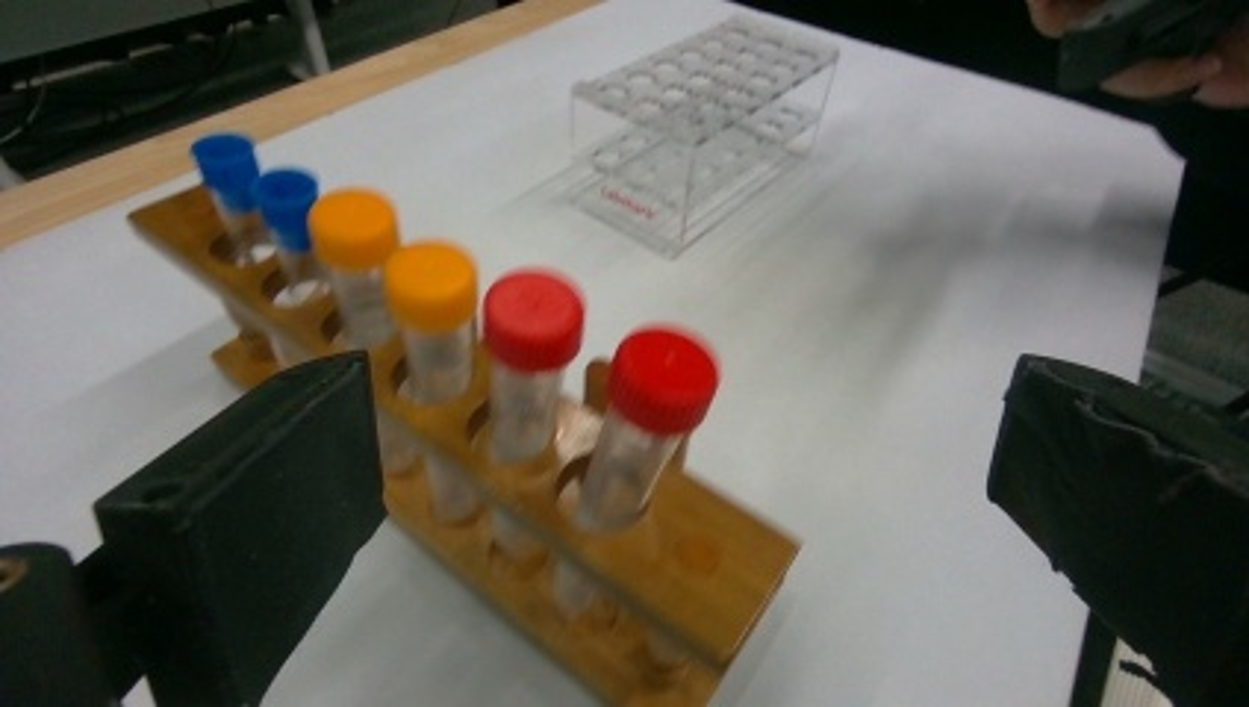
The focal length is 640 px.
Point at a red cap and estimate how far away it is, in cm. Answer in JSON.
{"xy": [534, 310], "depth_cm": 12.8}
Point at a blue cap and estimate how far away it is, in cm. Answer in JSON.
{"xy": [284, 190], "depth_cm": 17.6}
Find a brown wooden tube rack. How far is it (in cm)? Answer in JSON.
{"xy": [687, 572], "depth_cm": 14.1}
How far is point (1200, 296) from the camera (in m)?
1.262
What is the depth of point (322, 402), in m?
0.072
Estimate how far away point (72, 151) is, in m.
1.481
